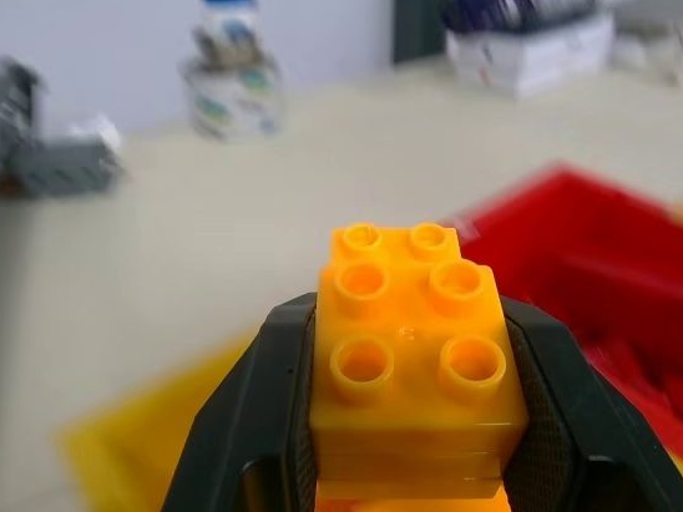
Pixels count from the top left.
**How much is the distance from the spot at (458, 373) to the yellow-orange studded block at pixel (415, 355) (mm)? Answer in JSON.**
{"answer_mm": 7}

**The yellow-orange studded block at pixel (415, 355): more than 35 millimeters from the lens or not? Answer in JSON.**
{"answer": true}

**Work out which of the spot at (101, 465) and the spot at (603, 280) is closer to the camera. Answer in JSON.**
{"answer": "spot at (101, 465)"}

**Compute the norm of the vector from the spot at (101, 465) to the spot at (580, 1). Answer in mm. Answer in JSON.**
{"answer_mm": 679}

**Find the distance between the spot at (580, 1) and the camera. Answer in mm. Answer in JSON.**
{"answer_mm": 586}

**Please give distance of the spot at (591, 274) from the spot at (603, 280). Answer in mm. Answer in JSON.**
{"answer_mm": 6}

